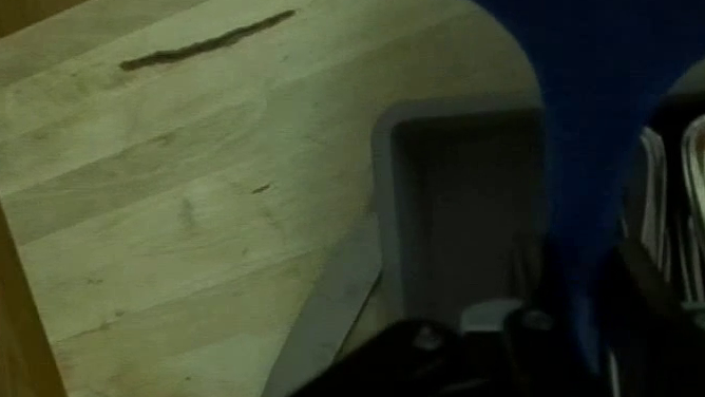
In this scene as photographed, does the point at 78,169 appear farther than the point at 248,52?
Yes

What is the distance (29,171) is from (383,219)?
0.595ft

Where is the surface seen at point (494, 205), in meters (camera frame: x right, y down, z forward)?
(0.058, 0.003, 0.310)

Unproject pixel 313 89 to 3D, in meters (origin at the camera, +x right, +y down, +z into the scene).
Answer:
(-0.016, -0.046, 0.332)

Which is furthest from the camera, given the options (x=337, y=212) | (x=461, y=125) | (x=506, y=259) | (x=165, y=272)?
(x=165, y=272)

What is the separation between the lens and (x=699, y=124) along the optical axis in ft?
0.848

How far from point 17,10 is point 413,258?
1.349 m

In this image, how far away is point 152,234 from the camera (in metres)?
0.354

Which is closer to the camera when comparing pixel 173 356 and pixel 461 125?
pixel 461 125

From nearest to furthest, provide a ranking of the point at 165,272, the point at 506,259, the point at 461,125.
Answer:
the point at 461,125, the point at 506,259, the point at 165,272

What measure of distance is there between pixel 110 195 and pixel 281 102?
0.090 meters

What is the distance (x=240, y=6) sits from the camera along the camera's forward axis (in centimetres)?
33.9

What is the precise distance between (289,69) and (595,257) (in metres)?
0.202

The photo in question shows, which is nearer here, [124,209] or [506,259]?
[506,259]

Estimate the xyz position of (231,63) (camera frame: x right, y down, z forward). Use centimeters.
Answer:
(-5.1, -5.8, 34.1)

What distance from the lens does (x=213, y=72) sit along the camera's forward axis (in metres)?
0.344

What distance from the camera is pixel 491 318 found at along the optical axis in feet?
0.447

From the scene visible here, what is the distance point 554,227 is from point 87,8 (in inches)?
10.58

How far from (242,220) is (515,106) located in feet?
0.446

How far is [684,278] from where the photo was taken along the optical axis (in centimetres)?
26.7

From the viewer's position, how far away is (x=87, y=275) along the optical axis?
36.4 cm

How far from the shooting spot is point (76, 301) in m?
0.365

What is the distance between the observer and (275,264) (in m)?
0.339
